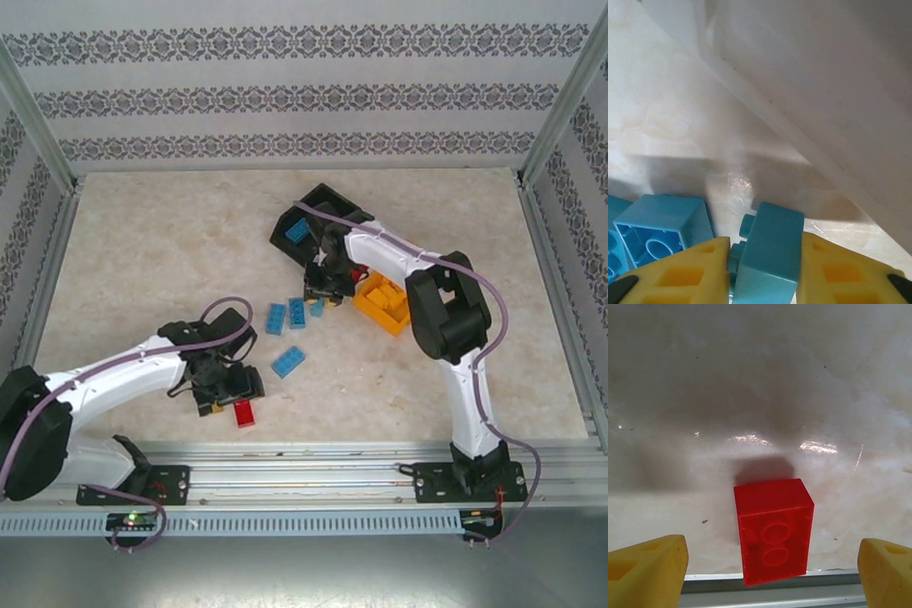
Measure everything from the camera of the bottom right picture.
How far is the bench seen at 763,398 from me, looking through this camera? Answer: 10.0 cm.
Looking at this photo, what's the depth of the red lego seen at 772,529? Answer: 10.5 cm.
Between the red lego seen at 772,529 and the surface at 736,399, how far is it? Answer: 5.6 cm.
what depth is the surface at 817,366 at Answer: 9.7 cm.
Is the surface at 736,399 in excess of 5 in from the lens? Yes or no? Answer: No.
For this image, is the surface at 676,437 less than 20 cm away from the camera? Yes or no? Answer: Yes.
